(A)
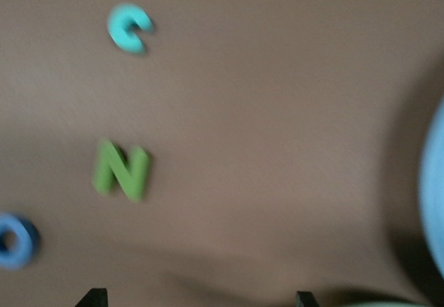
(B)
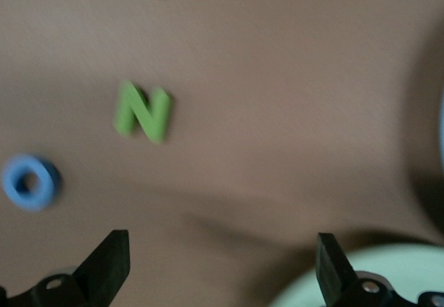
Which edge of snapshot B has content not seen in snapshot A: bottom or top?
Bottom
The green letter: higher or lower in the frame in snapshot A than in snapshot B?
Lower
